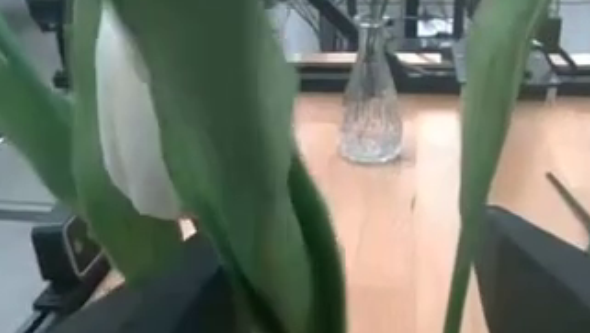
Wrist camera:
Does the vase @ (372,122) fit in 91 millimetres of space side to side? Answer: Yes.
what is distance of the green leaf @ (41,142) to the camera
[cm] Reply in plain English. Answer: Relative to the camera, the green leaf @ (41,142) sits at a depth of 11.7 centimetres.
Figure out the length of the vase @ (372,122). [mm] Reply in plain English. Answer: The longest visible dimension of the vase @ (372,122) is 139 millimetres.
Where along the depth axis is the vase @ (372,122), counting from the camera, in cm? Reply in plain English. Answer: The estimated depth of the vase @ (372,122) from the camera is 60.9 centimetres.
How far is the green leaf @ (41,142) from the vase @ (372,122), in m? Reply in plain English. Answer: Taking depth into account, the green leaf @ (41,142) and the vase @ (372,122) are 0.505 metres apart.
